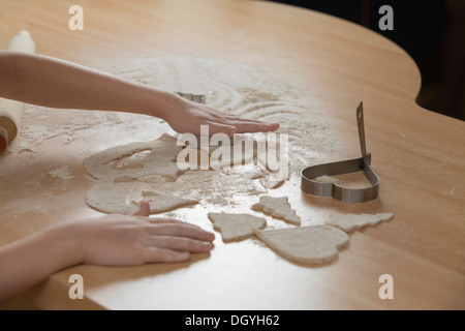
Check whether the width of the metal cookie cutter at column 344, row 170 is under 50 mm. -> no
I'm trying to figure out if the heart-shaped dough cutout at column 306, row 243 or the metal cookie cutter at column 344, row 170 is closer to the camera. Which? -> The closer one is the heart-shaped dough cutout.
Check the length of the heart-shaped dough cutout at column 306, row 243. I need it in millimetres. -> Somewhere around 98 mm.
